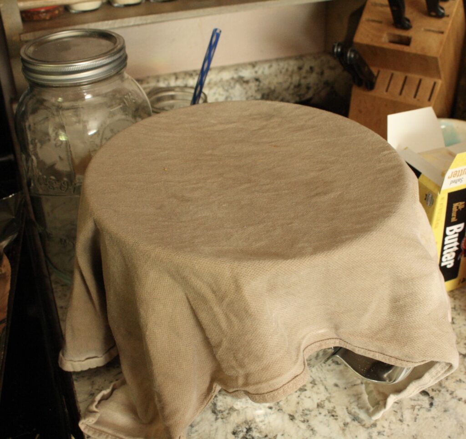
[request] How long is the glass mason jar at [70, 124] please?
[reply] About 26.0 cm.
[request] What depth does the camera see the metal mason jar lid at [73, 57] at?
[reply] About 85.0 cm.
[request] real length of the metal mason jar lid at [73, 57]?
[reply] About 10.8 cm.
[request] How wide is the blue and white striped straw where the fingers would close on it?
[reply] About 0.9 cm.
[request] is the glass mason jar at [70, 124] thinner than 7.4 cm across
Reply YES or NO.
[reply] NO.
